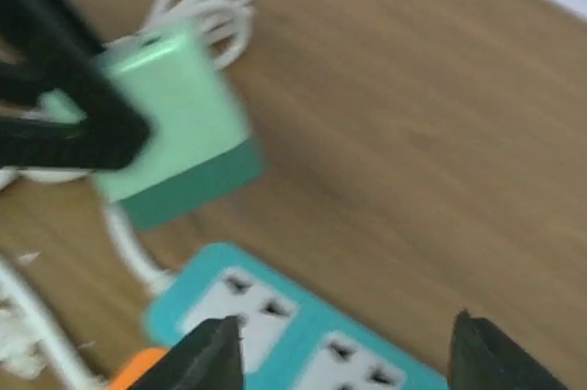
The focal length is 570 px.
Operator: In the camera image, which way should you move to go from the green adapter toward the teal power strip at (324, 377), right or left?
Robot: Right.
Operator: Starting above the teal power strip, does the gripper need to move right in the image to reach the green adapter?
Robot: No.
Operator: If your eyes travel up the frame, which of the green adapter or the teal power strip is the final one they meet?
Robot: The green adapter.
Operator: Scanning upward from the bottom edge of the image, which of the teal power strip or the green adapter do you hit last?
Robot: The green adapter.
